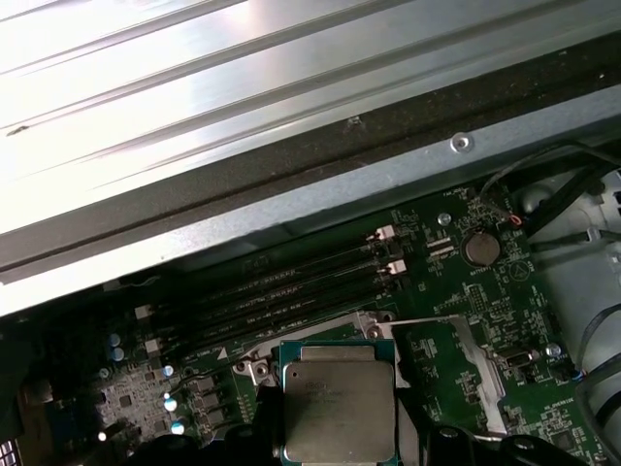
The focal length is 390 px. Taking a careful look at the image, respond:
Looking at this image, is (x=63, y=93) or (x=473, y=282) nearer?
(x=473, y=282)

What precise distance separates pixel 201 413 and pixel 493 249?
0.202 m

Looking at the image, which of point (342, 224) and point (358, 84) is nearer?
point (342, 224)

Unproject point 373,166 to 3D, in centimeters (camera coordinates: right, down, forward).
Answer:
(1.4, -1.6, 8.8)

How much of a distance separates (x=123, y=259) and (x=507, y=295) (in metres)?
0.219

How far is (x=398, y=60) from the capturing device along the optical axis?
26.9cm

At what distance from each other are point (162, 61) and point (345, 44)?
0.432 ft

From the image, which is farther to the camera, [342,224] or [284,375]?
[342,224]

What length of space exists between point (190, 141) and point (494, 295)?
22.5 centimetres

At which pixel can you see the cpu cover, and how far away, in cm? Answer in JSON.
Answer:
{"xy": [465, 342], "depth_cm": 22.9}

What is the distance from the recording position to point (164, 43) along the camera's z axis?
0.274m

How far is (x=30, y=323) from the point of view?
0.195 m

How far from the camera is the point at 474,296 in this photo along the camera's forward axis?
23.2cm

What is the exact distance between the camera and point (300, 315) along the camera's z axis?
0.766ft

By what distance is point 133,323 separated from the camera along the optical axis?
0.238m

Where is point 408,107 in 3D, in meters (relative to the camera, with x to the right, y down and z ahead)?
(0.022, -0.030, 0.088)

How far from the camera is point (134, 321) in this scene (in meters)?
0.238

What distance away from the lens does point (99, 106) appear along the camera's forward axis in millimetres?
273
